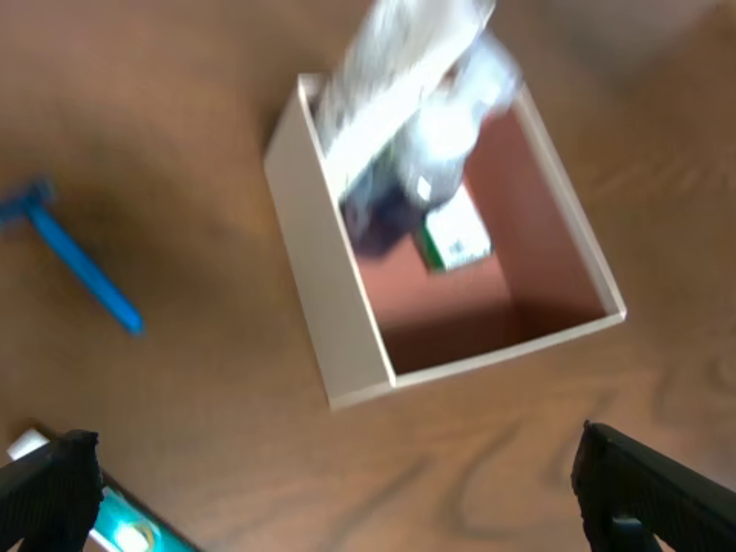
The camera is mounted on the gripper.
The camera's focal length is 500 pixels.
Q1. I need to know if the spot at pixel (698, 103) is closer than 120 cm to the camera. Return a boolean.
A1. true

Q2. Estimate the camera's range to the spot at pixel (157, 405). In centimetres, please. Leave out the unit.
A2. 28.8

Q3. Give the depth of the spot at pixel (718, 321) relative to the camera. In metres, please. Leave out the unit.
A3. 0.547

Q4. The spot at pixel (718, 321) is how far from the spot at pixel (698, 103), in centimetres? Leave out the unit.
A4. 33.2

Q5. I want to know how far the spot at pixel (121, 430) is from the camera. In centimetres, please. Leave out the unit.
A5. 27.5

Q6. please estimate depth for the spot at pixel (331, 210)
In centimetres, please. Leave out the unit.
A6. 28.3

